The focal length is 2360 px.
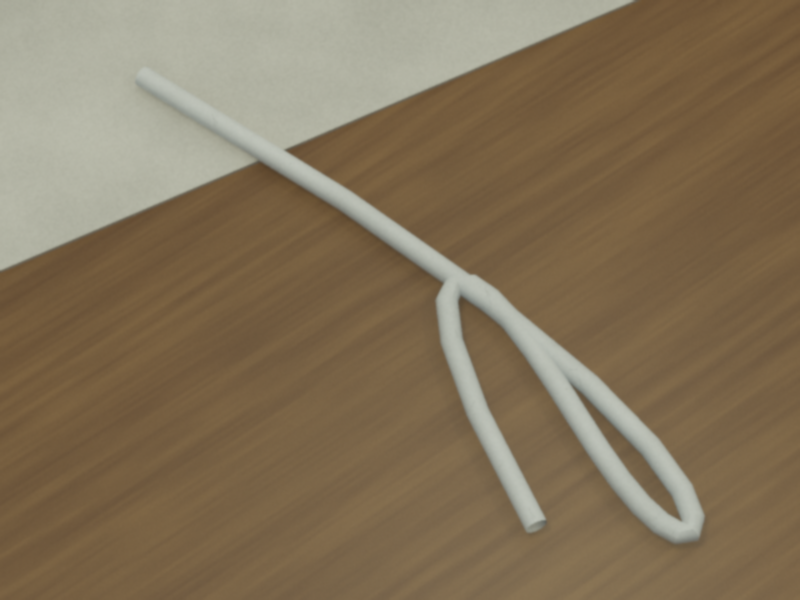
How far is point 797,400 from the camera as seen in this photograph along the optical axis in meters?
0.505

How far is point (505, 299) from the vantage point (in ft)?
1.675

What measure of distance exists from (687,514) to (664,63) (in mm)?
118

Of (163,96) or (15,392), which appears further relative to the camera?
(163,96)

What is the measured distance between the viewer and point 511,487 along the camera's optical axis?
1.600 feet

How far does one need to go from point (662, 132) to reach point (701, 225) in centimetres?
2.6

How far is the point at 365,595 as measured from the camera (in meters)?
0.481

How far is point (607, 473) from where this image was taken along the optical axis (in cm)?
49.0

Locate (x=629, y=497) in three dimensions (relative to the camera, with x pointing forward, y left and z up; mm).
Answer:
(487, -47, -41)

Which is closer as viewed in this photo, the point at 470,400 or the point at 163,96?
the point at 470,400

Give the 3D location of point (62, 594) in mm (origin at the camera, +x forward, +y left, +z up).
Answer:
(480, 69, -60)

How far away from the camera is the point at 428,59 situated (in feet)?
1.795

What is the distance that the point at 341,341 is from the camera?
20.10 inches

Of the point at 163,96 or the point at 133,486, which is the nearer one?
the point at 133,486

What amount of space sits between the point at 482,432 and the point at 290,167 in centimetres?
7.8

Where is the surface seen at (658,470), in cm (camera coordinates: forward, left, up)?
(49.1, -5.4, -3.5)

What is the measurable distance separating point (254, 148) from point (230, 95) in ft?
0.062

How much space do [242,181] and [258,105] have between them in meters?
0.020

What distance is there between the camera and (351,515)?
490 mm

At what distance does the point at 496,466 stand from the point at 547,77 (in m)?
0.103

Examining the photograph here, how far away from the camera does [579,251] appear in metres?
0.523
